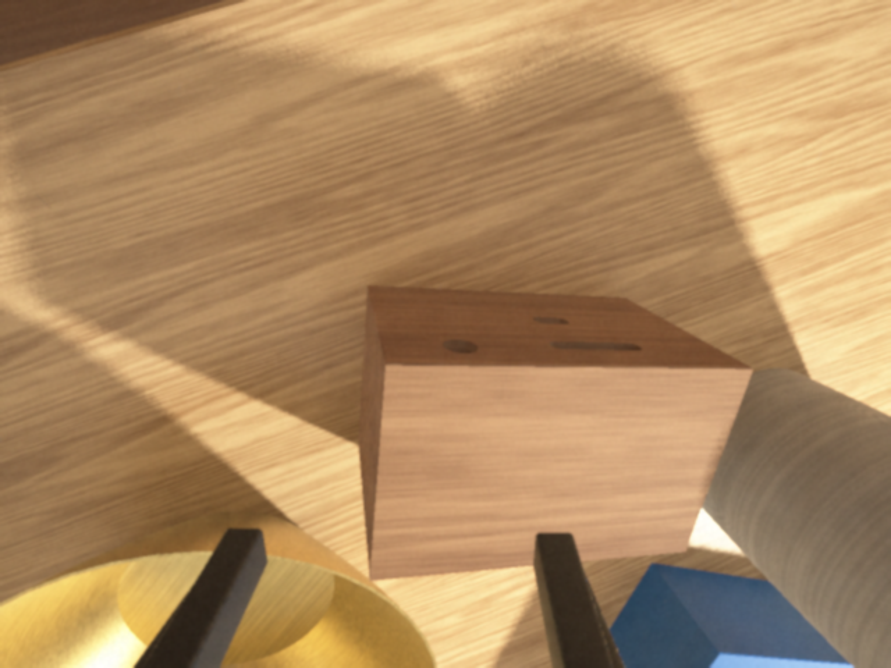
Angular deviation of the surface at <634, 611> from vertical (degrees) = 0°
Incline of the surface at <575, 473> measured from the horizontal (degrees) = 0°
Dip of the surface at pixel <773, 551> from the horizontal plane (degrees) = 89°
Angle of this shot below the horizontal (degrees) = 65°
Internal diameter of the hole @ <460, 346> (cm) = 1.0 centimeters
